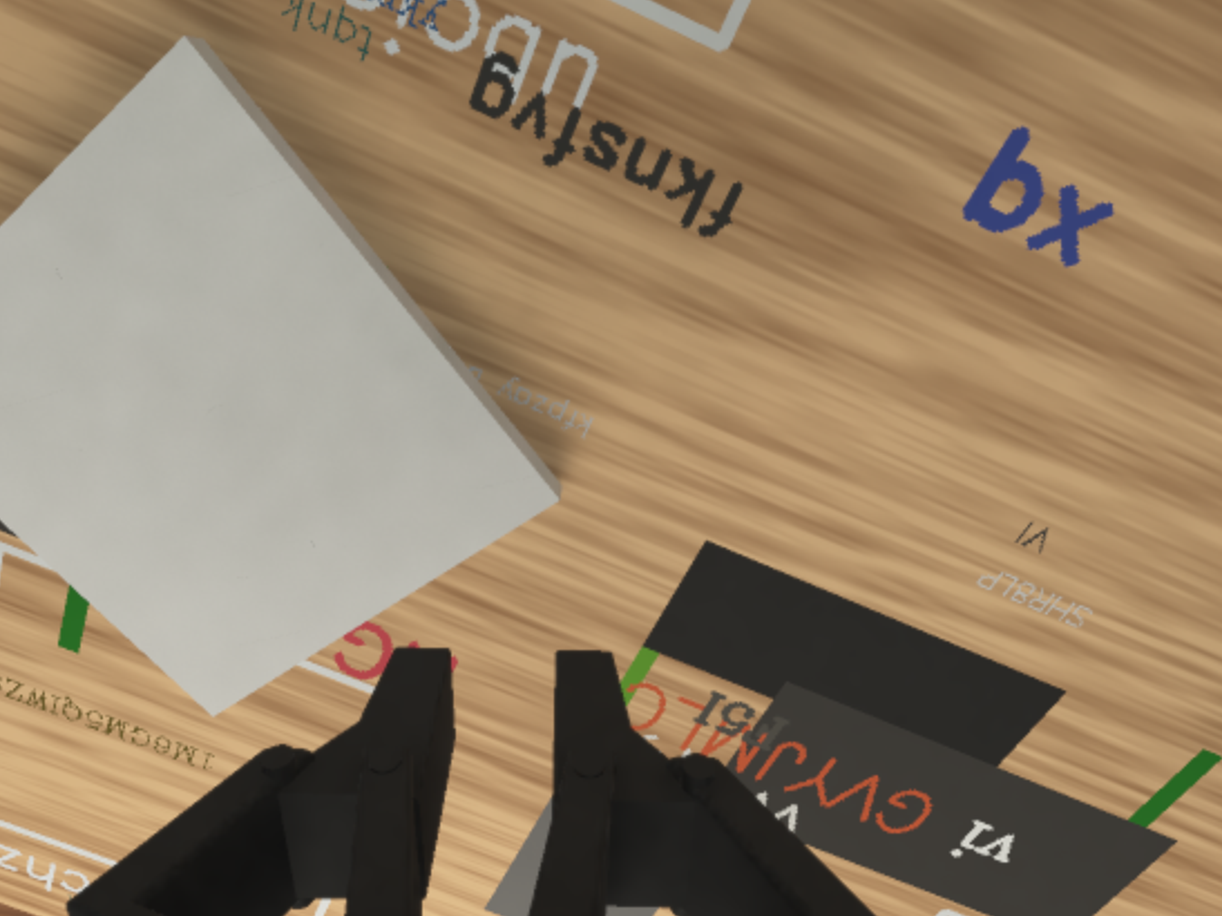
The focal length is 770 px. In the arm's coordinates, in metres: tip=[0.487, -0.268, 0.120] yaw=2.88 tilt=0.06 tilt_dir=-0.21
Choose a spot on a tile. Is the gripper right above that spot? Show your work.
Tile: pixel (206, 394)
Going straight down, the gripper lands at: (527, 576)
Offset right in the image ≈ -0.064 m
Offset up in the image ≈ 0.044 m
Image right, in the arm's axes = (cos(yaw), sin(yaw)) = (cos(2.88), sin(2.88)) = (-0.966, 0.259)
Image up, in the arm's axes = (-sin(yaw), cos(yaw)) = (-0.259, -0.966)
Move = offset right · image right + offset up · image up = -0.064 · (-0.966, 0.259) + 0.044 · (-0.259, -0.966) = (0.050, -0.059) m
New position = tip + move = (0.487, -0.268) + (0.050, -0.059) = (0.537, -0.327) m
Distance to move = √(0.050² + (-0.059)²) = 0.077 m
Lined up (within 0.02 m)? 0.077 ≥ 0.02, so no
